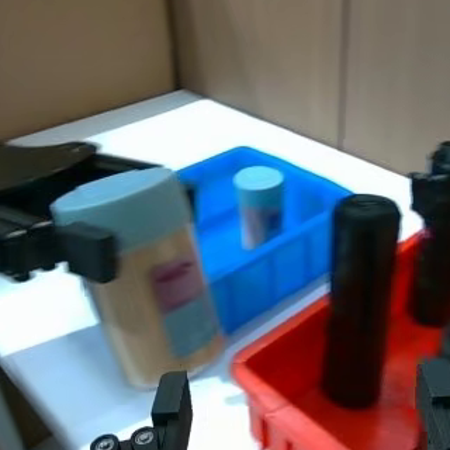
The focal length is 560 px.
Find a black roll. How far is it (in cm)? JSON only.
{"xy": [366, 220], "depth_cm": 33.2}
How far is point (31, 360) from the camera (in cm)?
45.4
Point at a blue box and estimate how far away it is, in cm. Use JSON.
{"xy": [251, 280], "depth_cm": 46.6}
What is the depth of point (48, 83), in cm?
82.7
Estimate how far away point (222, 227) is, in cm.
61.8
